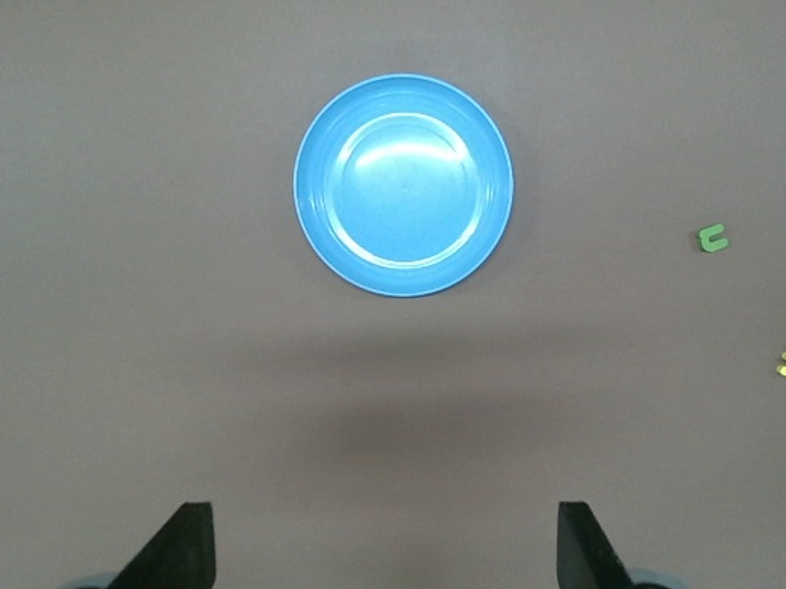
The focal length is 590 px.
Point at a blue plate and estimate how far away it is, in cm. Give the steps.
Position in the image: (405, 175)
Endpoints: (325, 107), (481, 263)
Apparent size = sqrt((481 - 325)^2 + (263 - 107)^2) = 221 px
Physical size: about 19.7 cm
Depth = focal length * physical size / apparent size = 590 * 19.7 / 221 = 52.6 cm
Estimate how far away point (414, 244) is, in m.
0.551
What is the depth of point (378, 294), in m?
0.563
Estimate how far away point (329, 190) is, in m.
0.540
